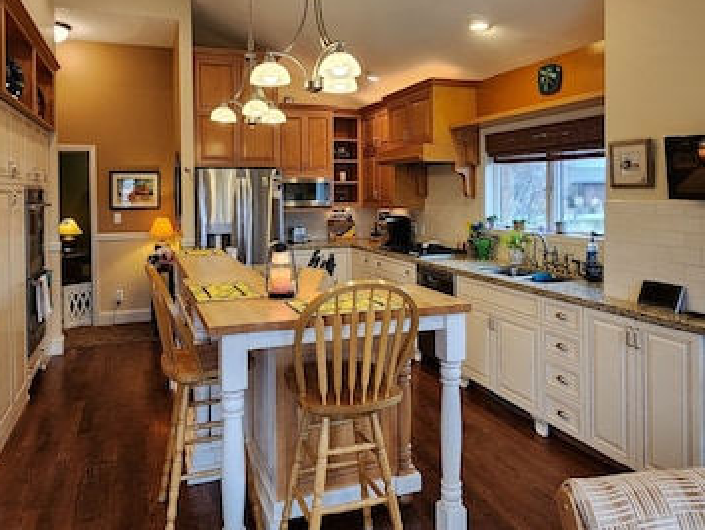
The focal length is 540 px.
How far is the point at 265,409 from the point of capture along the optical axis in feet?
8.44

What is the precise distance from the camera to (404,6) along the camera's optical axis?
3.74 m

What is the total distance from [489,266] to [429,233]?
1.34 metres

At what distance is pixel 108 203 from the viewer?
5.82 m

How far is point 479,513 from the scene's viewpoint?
2.64 m

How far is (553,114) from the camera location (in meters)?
3.80

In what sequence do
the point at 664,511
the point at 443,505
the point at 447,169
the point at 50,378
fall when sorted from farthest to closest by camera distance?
1. the point at 447,169
2. the point at 50,378
3. the point at 443,505
4. the point at 664,511

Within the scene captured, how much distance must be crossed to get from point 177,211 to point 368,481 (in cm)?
401

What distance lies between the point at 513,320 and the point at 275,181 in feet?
9.51

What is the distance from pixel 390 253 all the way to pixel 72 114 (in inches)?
149

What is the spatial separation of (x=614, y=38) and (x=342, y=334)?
2249mm

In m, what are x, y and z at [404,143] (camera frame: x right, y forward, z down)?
(0.48, 5.08, -1.19)

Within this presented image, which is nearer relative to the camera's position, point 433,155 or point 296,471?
point 296,471

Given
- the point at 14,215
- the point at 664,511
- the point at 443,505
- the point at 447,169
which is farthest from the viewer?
the point at 447,169

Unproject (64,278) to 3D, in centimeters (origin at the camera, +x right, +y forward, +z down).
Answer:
(-317, 575, 12)

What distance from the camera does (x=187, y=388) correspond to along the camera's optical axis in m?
2.37

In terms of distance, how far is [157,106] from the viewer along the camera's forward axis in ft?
19.3

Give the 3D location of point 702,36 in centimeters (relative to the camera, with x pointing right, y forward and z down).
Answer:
(160, 244, -107)

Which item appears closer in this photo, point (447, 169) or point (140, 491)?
point (140, 491)

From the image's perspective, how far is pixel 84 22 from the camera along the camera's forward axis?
4.86m

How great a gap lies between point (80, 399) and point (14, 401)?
1.76ft

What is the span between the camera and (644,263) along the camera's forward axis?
2.90 m
